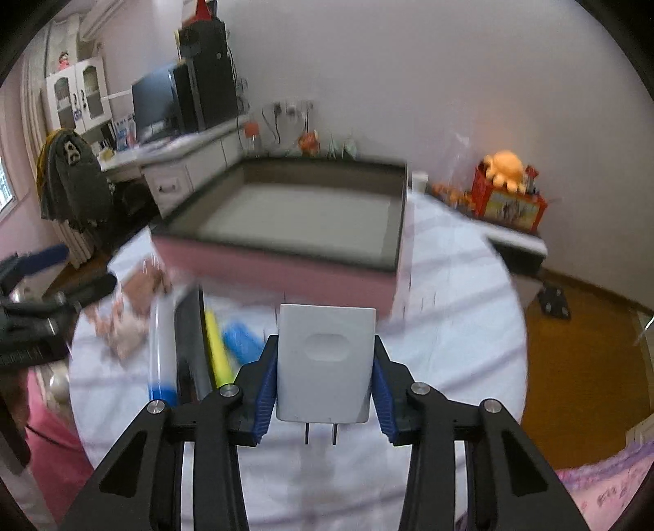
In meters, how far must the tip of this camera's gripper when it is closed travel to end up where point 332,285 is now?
0.09

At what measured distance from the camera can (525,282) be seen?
842mm

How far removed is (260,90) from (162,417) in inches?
55.03

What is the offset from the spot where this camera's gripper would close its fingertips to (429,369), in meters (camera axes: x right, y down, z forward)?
(0.083, 0.034, 0.048)

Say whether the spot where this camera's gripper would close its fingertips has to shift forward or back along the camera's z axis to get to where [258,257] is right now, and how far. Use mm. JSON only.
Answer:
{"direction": "forward", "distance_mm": 88}

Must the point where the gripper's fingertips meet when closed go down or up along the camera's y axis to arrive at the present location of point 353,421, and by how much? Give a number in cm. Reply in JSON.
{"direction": "down", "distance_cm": 2.4}

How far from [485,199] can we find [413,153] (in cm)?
39.1

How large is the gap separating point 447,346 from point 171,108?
5.252 feet

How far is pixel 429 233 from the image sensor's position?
298 millimetres

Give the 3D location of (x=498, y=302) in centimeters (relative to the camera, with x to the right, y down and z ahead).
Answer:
(18.3, 2.3, 21.6)

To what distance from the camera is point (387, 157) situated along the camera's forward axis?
1064 mm

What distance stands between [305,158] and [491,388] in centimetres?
39.1

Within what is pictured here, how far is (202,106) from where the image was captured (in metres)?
0.81

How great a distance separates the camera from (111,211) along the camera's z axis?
38.54 inches

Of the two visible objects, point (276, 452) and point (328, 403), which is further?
point (276, 452)

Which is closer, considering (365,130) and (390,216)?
(390,216)

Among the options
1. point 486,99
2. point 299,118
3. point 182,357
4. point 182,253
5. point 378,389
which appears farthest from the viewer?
point 299,118

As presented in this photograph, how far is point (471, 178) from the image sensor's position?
95.1cm

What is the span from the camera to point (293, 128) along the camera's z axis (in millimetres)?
1089

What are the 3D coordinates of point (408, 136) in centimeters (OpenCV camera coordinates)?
(38.9, -64.8, 95.7)

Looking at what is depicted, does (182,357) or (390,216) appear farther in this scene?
(390,216)

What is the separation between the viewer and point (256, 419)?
2.63 inches

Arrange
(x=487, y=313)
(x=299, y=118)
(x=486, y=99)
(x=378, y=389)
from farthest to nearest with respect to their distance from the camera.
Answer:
(x=299, y=118), (x=486, y=99), (x=487, y=313), (x=378, y=389)

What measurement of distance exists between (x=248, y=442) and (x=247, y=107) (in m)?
1.46

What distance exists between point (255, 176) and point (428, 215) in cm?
29.6

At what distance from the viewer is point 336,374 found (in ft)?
0.32

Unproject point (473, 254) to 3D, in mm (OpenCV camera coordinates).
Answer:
(185, -31, 268)
